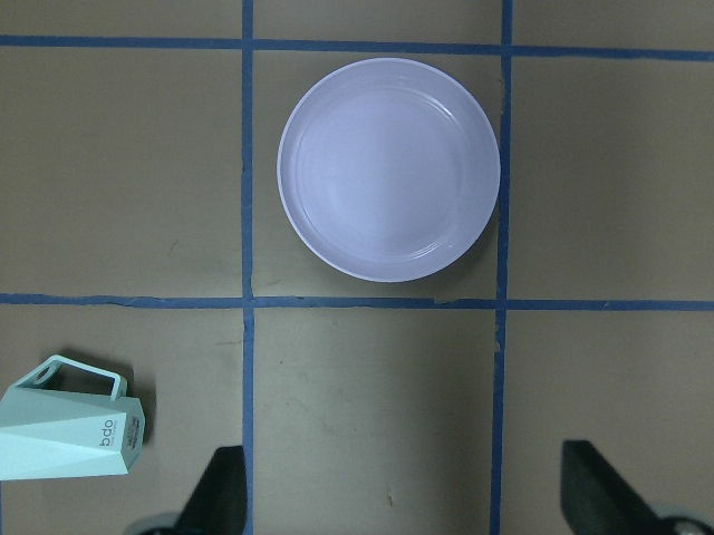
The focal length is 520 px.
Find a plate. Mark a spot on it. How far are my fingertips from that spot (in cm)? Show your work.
Where the fingertips would meet: at (400, 454), depth: about 16.0 cm
Plate: at (391, 167), depth: about 48.8 cm
Ahead = object depth - fingertip depth = 48.8 - 16.0 = 32.8 cm
Right of the fingertips: about 1.7 cm
Down from the fingertips: about -15.4 cm
Straight-line distance = sqrt(ahead^2 + right^2 + down^2) = sqrt(32.8^2 + 1.7^2 + (-15.4)^2) = 36.3 cm
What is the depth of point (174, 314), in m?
0.49
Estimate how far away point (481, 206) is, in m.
0.48
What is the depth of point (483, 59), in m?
0.49
